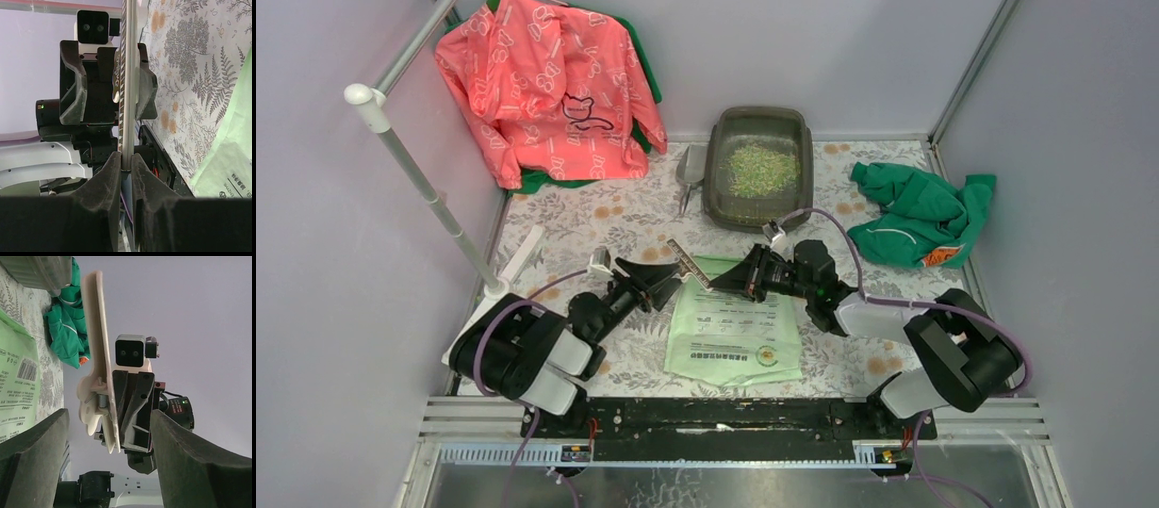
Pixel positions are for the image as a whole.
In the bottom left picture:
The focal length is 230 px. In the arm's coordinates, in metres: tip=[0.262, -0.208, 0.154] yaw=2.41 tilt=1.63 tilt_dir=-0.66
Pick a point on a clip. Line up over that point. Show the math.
Clip: pixel (99, 361)
Spot straight below the gripper: (88, 414)
Offset right in the image ~ -0.021 m, ignoring height (the point only appears right of the landing spot because of the viewpoint)
Offset up in the image ~ -0.027 m, ignoring height (the point only appears above the landing spot because of the viewpoint)
Image right, in the arm's axes = (cos(yaw), sin(yaw)) = (cos(2.41), sin(2.41)) = (-0.744, 0.668)
Image up, in the arm's axes = (-sin(yaw), cos(yaw)) = (-0.668, -0.744)
Move = offset right * image right + offset up * image up = -0.021 * (-0.744, 0.668) + (-0.027) * (-0.668, -0.744) = (0.034, 0.006) m
Target = tip + move = (0.262, -0.208) + (0.034, 0.006) = (0.296, -0.202) m
Length of the move = sqrt(0.034**2 + 0.006**2) = 0.035 m
Lined up already (within 0.02 m)? 0.035 >= 0.02, so no
